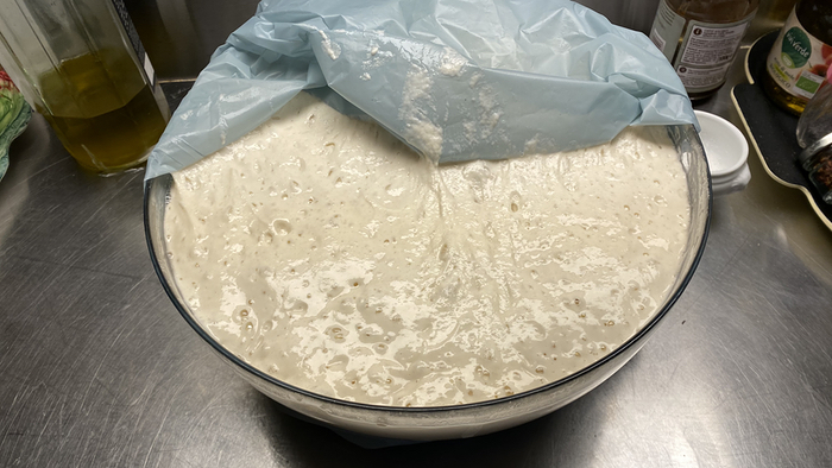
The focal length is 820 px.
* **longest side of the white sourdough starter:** 28 cm
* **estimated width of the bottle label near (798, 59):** 6 cm
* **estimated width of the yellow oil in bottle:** 9 cm
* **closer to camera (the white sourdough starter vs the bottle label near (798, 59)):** the white sourdough starter
